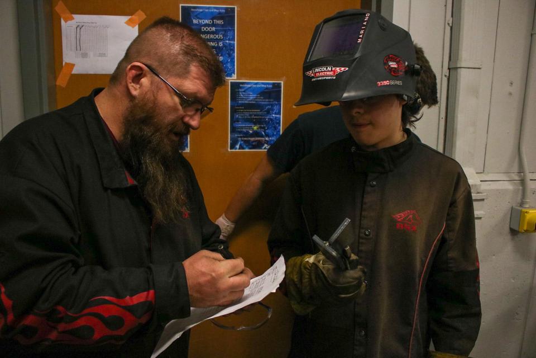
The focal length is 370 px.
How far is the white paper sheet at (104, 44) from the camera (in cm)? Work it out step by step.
Opposite edges: (61, 34), (138, 34)
Actual span: about 38.7 cm
Apparent span = 138 - 61 = 77 px
Depth = focal length * actual span / apparent span = 370 * 38.7 / 77 = 186.0 cm
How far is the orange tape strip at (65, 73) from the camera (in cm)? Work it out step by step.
Opposite edges: (70, 62), (59, 86)
Actual span: about 13.1 cm
Apparent span = sqrt((70 - 59)^2 + (86 - 62)^2) = 26 px
Depth = focal length * actual span / apparent span = 370 * 13.1 / 26 = 186.4 cm
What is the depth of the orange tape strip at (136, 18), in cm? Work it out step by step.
Opposite edges: (128, 26), (143, 12)
Actual span: about 10.2 cm
Apparent span = sqrt((143 - 128)^2 + (26 - 12)^2) = 21 px
Depth = focal length * actual span / apparent span = 370 * 10.2 / 21 = 179.7 cm
